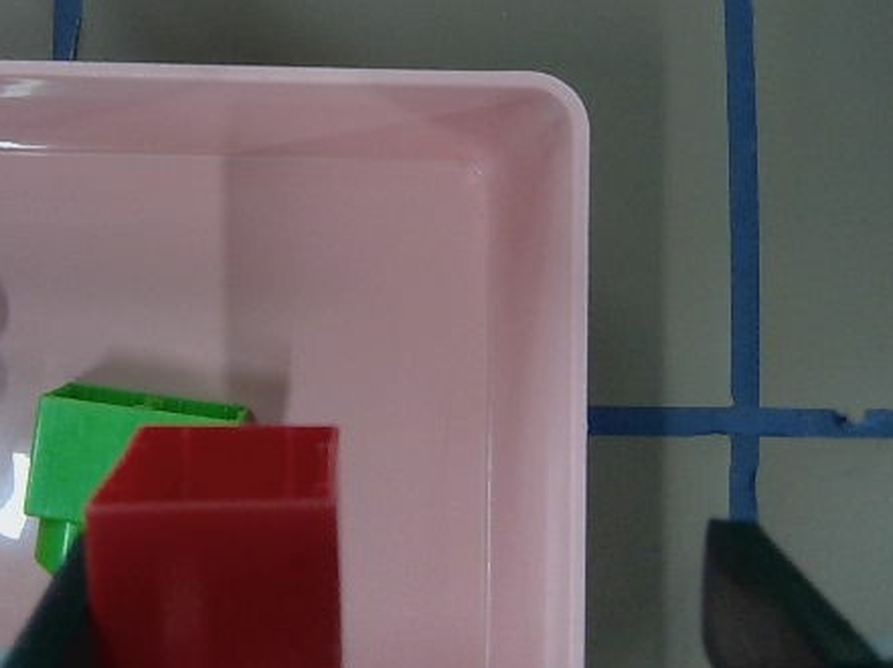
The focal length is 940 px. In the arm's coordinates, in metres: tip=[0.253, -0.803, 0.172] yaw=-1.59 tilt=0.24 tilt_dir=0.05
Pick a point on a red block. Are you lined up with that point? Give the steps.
Red block: at (215, 563)
Going straight down, the gripper lands at: (388, 434)
Offset right in the picture ≈ -0.027 m
Offset up in the picture ≈ 0.006 m (measured in the arm's xy plane; from this camera angle, the point appears below the landing spot)
Picture right, in the arm's axes = (cos(yaw), sin(yaw)) = (cos(-1.59), sin(-1.59)) = (-0.019, -1.000)
Picture up, in the arm's axes = (-sin(yaw), cos(yaw)) = (1.000, -0.019)
Move = offset right · picture right + offset up · picture up = -0.027 · (-0.019, -1.000) + 0.006 · (1.000, -0.019) = (0.007, 0.027) m
New position = tip + move = (0.253, -0.803) + (0.007, 0.027) = (0.260, -0.776) m
Length of the move = √(0.007² + 0.027²) = 0.028 m
Lined up (within 0.02 m)? 0.028 ≥ 0.02, so no
